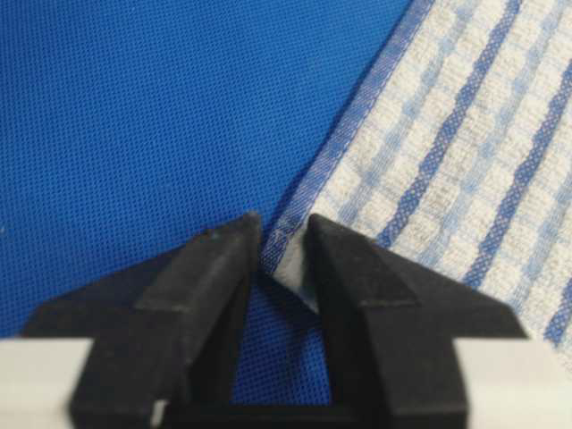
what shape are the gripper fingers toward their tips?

They taper like wedges toward the tips.

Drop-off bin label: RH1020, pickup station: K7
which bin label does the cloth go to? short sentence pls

It goes to the bin labeled RH1020.

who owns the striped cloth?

Can't tell who owns it from a photo.

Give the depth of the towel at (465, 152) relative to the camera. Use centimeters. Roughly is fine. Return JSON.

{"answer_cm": 17}

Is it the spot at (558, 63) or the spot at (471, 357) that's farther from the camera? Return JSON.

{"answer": "spot at (558, 63)"}

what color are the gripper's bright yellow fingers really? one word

Black

